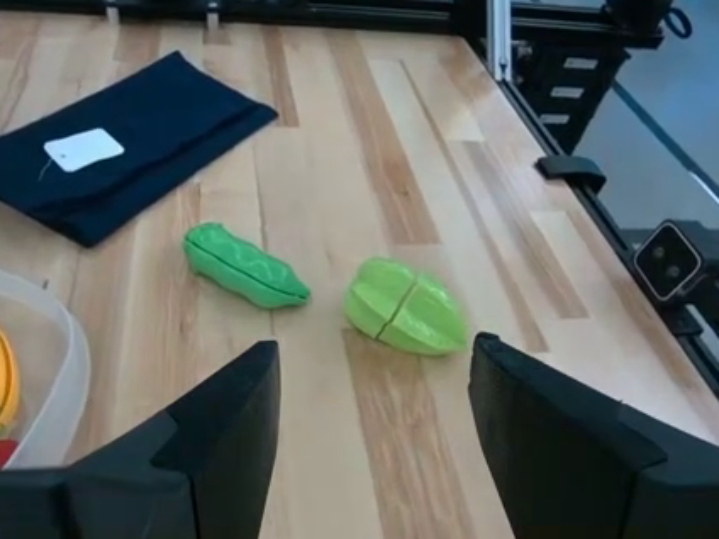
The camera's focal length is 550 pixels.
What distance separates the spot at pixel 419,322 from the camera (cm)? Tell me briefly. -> Seen from the camera, the spot at pixel 419,322 lies at a depth of 32.5 centimetres.
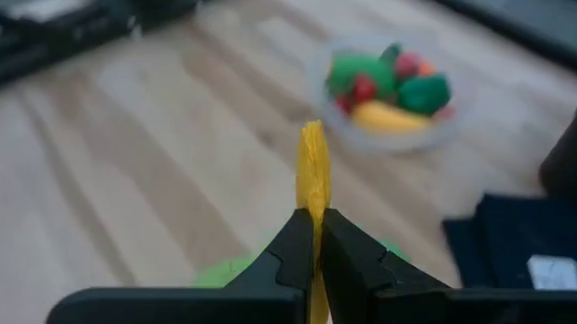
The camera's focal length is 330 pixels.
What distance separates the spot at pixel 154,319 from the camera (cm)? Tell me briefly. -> Seen from the camera, the spot at pixel 154,319 lies at a depth of 3.6 centimetres.
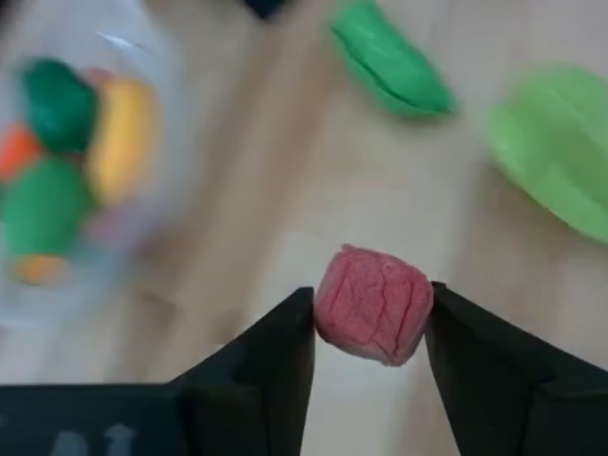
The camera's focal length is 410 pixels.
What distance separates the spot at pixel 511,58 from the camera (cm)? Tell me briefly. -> Seen from the camera, the spot at pixel 511,58 lies at a depth of 19.8 centimetres.
